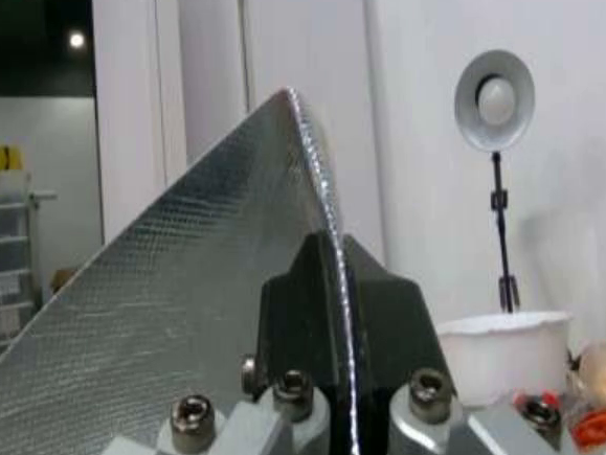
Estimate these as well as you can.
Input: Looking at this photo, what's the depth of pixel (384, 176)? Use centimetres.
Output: 164.5
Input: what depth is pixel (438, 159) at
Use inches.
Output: 55.4
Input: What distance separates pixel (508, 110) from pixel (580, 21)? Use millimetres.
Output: 305
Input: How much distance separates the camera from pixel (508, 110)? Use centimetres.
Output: 83.3
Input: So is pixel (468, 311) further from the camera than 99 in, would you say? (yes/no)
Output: No
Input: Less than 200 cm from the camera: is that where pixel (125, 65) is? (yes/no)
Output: Yes
